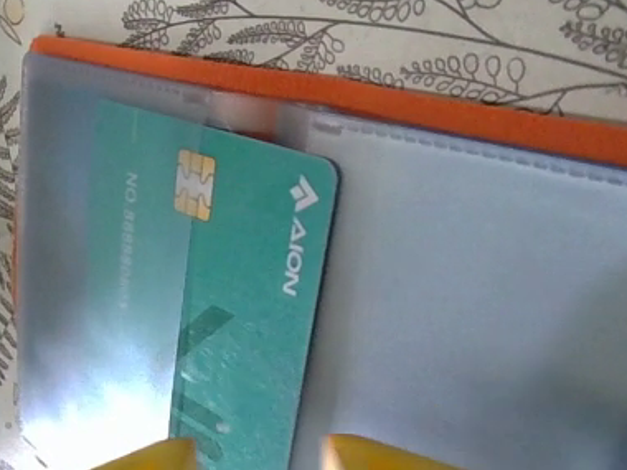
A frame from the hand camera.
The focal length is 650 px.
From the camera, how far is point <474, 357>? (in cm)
10.1 centimetres from the camera.
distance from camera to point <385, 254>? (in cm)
About 10.5 centimetres.
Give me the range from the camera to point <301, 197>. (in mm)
Point <301, 197> sits about 108 millimetres away.
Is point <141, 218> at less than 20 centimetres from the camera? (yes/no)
yes
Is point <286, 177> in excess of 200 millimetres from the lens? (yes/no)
no
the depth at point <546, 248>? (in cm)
It's roughly 9.3 centimetres from the lens.
